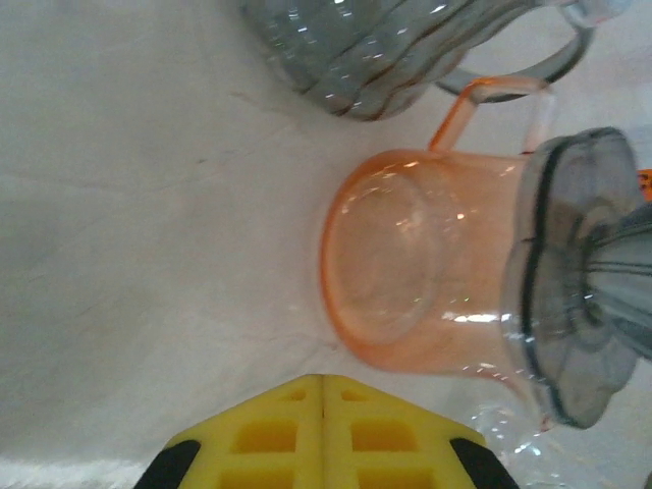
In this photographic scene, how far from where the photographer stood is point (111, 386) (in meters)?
0.125

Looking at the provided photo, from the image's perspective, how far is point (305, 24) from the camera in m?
0.130

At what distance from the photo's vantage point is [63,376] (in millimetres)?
117

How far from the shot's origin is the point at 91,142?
0.120 m

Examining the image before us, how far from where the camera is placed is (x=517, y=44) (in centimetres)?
27.9

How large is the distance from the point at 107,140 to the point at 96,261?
0.038 metres

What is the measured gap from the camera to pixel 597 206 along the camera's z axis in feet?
0.410

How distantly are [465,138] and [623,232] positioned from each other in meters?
0.141

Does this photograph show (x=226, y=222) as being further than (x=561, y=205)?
Yes

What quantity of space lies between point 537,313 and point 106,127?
0.136 m

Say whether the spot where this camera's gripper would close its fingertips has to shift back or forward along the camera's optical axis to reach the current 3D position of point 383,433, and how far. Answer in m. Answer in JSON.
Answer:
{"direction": "back", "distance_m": 0.022}

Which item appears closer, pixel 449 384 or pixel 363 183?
pixel 363 183

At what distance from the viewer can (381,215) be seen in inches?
7.43

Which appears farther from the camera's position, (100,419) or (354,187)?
(354,187)

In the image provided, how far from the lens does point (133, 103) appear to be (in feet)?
0.417

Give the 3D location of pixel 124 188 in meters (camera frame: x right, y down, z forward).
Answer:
(-0.062, -0.018, 0.126)

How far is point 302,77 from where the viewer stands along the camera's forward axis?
14.6 centimetres

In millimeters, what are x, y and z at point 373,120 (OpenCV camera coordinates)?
(23, -55, 175)

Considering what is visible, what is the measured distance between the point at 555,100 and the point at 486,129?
112mm

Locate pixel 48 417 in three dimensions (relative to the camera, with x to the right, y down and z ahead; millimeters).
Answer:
(-79, 50, 115)

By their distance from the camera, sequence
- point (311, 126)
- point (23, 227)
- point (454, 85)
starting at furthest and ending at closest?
1. point (454, 85)
2. point (311, 126)
3. point (23, 227)

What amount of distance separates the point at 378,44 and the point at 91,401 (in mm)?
145

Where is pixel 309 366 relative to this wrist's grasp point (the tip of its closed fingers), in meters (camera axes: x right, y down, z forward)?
(-0.006, 0.017, 0.080)

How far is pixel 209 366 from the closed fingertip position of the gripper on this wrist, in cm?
6.7

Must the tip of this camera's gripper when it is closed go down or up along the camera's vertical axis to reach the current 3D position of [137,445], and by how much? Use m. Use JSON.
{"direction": "down", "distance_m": 0.031}

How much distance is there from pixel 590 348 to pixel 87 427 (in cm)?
15.9

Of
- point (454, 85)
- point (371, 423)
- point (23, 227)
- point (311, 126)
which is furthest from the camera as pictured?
point (454, 85)
